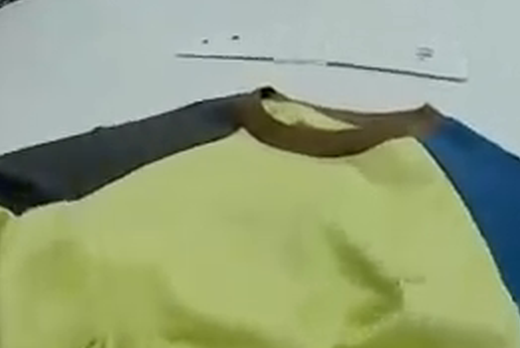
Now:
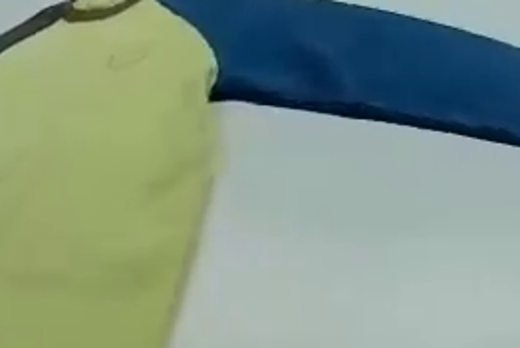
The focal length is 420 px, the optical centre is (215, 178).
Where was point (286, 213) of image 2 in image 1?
out of view
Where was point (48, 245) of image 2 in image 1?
out of view
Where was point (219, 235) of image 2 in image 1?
out of view
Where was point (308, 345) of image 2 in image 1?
out of view
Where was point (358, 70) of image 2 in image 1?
out of view
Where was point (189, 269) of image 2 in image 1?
out of view
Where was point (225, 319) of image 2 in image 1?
out of view
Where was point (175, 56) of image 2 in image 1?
out of view
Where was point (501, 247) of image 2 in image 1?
out of view
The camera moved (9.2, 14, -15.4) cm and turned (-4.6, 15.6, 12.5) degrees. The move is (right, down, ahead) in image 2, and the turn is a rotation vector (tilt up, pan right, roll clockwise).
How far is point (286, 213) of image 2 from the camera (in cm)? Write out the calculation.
In image 1: out of view, so can't triangulate
Estimated depth ≈ 19.5 cm
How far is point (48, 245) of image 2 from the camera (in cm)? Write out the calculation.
In image 1: out of view, so can't triangulate
Estimated depth ≈ 21.2 cm
